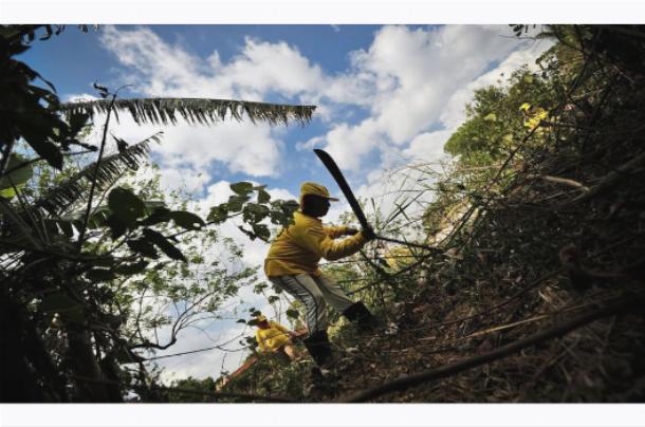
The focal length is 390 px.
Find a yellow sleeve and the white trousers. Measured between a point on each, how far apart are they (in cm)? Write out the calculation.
Yellow sleeve: at (329, 245), depth ≈ 260.8 cm
White trousers: at (314, 296), depth ≈ 263.5 cm
Offset in the image plane ≈ 35.7 cm
Depth offset = 263.5 - 260.8 = 2.7 cm
Total distance = √(offset in the image plane² + depth offset²) = √(35.7² + 2.7²) = 35.8 cm
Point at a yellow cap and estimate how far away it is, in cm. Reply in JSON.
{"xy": [315, 191], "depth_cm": 293.5}
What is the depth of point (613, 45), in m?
1.669
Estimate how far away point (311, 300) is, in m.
2.621
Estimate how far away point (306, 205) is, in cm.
291.4
